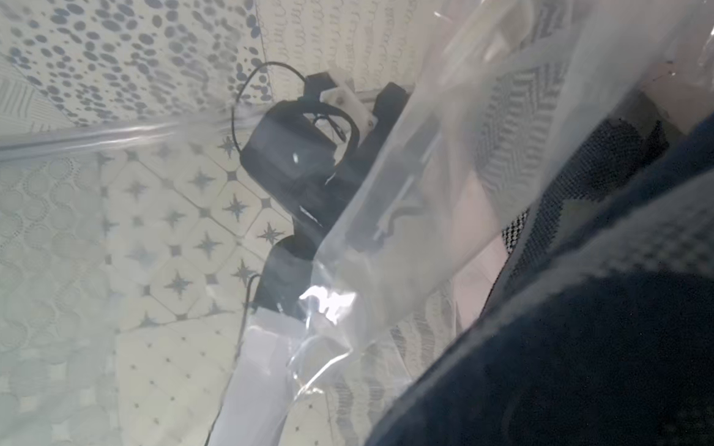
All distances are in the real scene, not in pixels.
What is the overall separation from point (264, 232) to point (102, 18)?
36.3cm

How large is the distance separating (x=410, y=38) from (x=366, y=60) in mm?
82

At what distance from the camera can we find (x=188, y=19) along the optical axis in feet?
1.929

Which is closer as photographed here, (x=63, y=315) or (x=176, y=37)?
(x=176, y=37)

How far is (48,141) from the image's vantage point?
760mm

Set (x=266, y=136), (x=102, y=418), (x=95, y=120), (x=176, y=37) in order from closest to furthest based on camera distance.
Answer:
1. (x=266, y=136)
2. (x=176, y=37)
3. (x=102, y=418)
4. (x=95, y=120)

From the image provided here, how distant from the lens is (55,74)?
637mm

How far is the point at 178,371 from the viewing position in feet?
2.281

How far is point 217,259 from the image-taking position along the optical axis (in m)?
0.751

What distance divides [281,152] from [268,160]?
0.013 metres

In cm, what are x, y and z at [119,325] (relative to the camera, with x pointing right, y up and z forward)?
(-40.0, -16.6, 70.7)

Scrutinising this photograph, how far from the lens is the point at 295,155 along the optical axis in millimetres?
351

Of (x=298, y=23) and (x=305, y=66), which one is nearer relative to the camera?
(x=298, y=23)

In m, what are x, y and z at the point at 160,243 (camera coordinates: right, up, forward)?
(-0.346, -0.038, 0.749)

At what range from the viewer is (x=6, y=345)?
2.242 feet

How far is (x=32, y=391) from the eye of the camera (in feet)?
2.190

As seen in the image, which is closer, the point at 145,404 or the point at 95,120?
the point at 145,404

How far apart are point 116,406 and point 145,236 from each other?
0.270 metres

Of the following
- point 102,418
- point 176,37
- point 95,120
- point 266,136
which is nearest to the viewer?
point 266,136

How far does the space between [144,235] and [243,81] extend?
306 millimetres

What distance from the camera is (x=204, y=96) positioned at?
745mm

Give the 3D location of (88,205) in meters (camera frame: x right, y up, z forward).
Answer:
(-0.470, 0.024, 0.756)

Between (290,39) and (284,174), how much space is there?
37.6 cm
